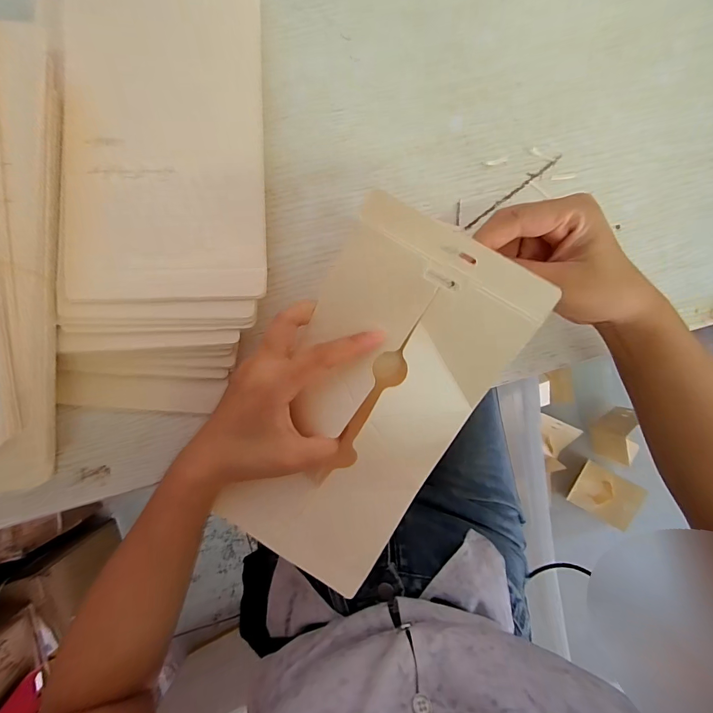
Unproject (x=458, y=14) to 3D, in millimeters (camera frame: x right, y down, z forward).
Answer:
(83, -277, 308)

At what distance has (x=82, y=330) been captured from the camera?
0.847ft

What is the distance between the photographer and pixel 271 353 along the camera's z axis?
0.250m

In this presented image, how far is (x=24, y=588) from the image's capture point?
71.9cm

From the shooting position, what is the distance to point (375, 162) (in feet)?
0.994

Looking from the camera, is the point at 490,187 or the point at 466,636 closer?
the point at 466,636

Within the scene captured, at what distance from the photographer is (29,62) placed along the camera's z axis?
23.3 centimetres

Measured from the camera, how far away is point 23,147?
22.9 cm

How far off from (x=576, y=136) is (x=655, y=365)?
0.198 m

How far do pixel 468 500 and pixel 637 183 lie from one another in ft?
1.203

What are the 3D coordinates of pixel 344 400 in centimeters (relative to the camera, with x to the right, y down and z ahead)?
(-0.8, 2.9, 25.4)

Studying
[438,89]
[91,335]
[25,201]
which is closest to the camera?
[25,201]

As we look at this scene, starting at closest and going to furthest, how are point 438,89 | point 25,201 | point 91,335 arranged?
point 25,201 → point 91,335 → point 438,89

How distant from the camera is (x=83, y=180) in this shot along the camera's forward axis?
0.250 meters

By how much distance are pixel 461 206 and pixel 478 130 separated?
0.213ft

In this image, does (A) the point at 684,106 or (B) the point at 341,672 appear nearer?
(B) the point at 341,672

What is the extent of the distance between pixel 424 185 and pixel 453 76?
0.089m

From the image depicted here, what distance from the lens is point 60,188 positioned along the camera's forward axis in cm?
24.5

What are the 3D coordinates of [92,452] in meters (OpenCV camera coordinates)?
(-0.202, 0.074, 0.292)

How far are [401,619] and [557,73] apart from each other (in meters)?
0.468

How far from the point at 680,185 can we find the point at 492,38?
197 mm

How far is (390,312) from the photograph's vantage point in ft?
0.811

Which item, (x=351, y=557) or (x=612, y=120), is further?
(x=612, y=120)
